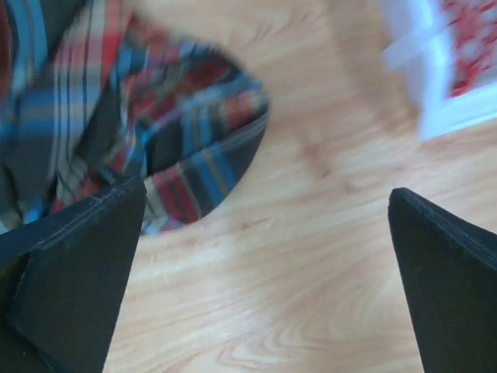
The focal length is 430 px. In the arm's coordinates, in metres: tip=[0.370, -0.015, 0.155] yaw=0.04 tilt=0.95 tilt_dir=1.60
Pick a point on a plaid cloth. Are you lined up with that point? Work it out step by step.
Plaid cloth: at (24, 96)
Where the gripper would land if lowered vertically: (266, 184)
Gap right in the image: about -0.129 m
Gap up in the image: about 0.045 m
Image right, in the arm's axes = (cos(yaw), sin(yaw)) = (cos(0.04), sin(0.04)) = (0.999, 0.040)
Image up, in the arm's axes = (-sin(yaw), cos(yaw)) = (-0.040, 0.999)
Move = gap right * image right + gap up * image up = -0.129 * (0.999, 0.040) + 0.045 * (-0.040, 0.999) = (-0.131, 0.040) m
Goal = tip + move = (0.370, -0.015) + (-0.131, 0.040) = (0.239, 0.025) m
Distance to move = sqrt((-0.131)^2 + 0.040^2) = 0.137 m
Lined up (within 0.02 m)? 0.137 >= 0.02, so no
